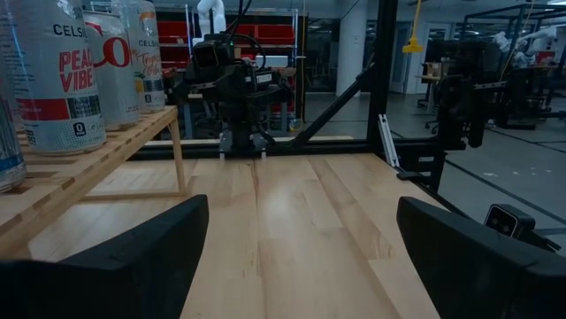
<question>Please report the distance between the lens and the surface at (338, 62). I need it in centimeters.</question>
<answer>494.1 centimeters.</answer>
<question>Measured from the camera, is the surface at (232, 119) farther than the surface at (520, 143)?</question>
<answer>No.</answer>
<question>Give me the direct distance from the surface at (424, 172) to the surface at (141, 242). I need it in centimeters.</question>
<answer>88.2 centimeters.</answer>
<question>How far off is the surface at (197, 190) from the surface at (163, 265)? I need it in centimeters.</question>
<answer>51.4 centimeters.</answer>
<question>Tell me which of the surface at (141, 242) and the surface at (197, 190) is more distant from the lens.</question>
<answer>The surface at (197, 190).</answer>
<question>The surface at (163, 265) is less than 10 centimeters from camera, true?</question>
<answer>Yes.</answer>
